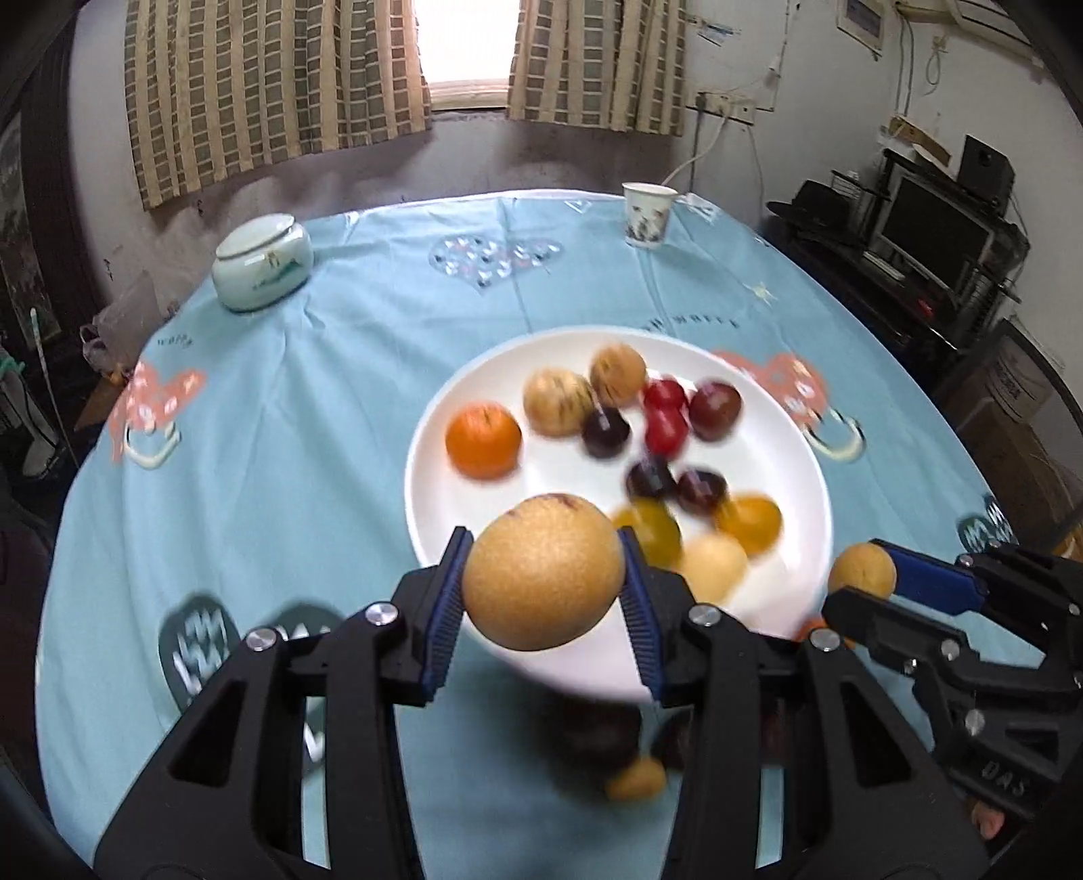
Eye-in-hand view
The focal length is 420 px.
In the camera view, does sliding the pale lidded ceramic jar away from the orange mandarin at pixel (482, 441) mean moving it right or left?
left
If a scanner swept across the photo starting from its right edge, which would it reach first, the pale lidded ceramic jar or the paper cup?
the paper cup
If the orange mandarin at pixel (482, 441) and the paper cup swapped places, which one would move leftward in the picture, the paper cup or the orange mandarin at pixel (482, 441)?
the paper cup
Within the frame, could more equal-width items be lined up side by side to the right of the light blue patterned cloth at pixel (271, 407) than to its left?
yes
